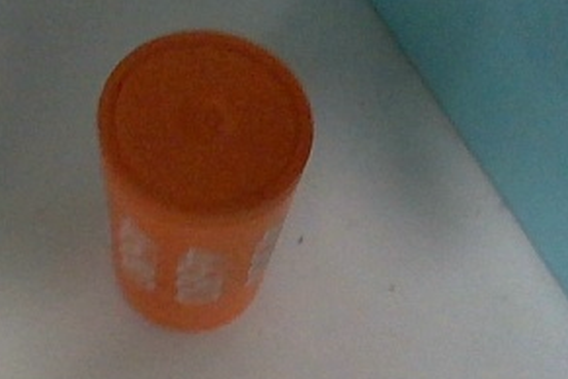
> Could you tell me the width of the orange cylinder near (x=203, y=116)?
Looks like 4.0 cm.
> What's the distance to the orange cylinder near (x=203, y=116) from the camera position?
Roughly 16.7 cm from the viewpoint.
